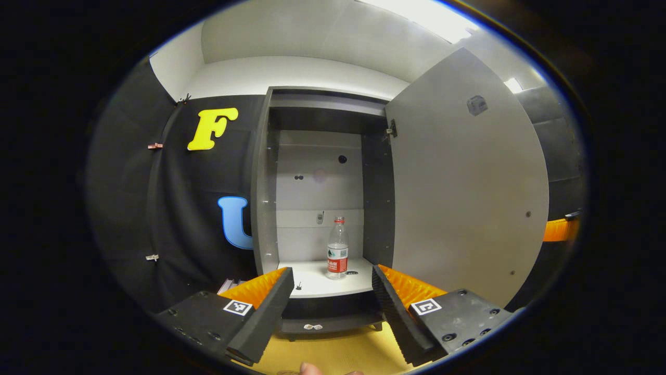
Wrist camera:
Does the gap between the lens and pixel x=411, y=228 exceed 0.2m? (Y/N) Y
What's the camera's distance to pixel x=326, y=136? The distance between the lens and pixel x=326, y=136 is 0.666m.
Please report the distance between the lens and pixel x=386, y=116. Judging by eye, pixel x=386, y=116 is 0.452m from the camera.
